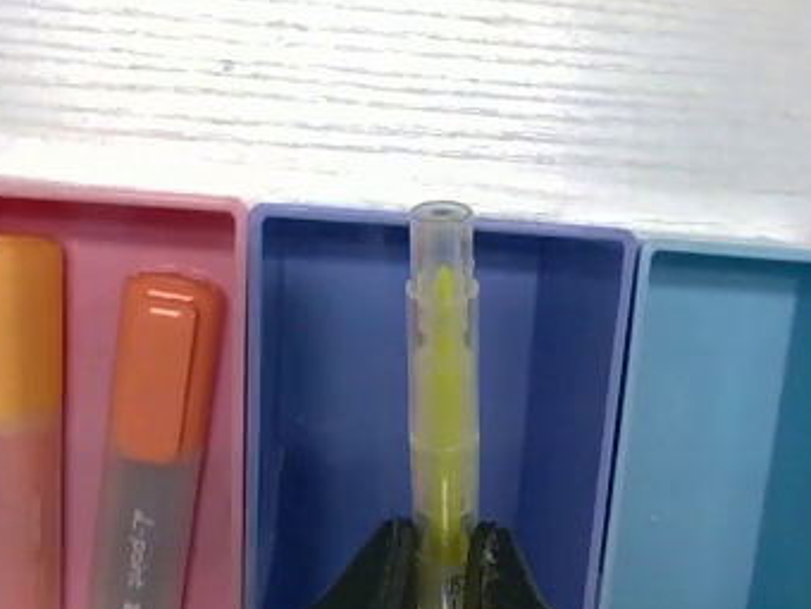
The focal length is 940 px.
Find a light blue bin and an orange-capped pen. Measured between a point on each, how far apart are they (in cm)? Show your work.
Light blue bin: at (788, 371), depth ≈ 26.8 cm
Orange-capped pen: at (172, 311), depth ≈ 22.2 cm
Offset across the image ≈ 16.1 cm
Depth offset = 26.8 - 22.2 = 4.6 cm
Distance = √(offset across the image² + depth offset²) = √(16.1² + 4.6²) = 16.7 cm
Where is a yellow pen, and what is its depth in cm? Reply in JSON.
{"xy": [442, 287], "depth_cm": 13.3}
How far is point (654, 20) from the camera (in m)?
0.243
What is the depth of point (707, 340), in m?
0.264
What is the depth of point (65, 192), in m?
0.169
